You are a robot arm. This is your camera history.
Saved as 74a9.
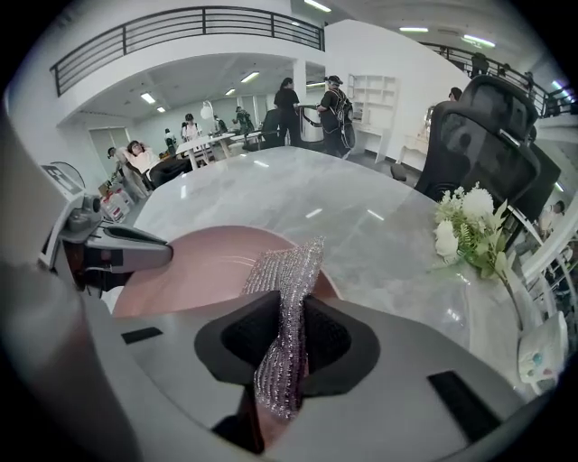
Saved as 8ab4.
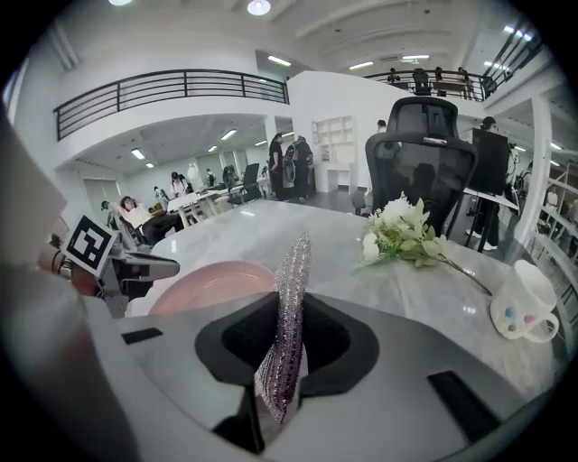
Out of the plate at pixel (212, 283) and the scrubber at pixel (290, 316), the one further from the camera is the plate.
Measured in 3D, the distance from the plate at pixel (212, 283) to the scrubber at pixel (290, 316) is 0.233 meters.
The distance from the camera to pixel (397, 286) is 0.190 meters.
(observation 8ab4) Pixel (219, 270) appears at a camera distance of 0.263 meters.
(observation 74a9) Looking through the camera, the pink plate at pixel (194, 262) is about 0.157 meters away.
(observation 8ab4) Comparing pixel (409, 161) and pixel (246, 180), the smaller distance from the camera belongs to pixel (409, 161).
